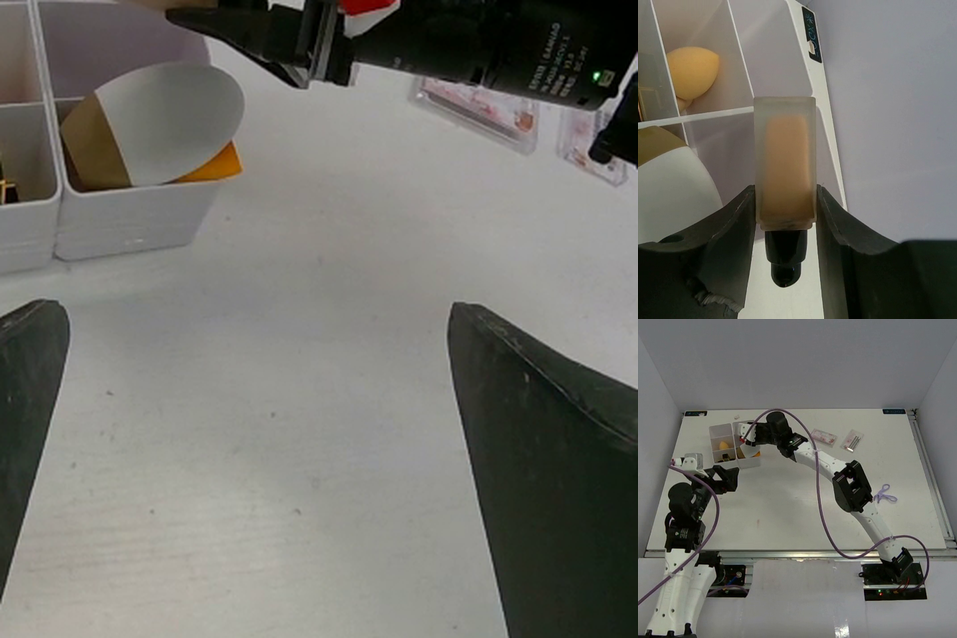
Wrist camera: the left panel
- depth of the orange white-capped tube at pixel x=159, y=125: 37.2 cm
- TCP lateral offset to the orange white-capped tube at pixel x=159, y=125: 5.9 cm to the left
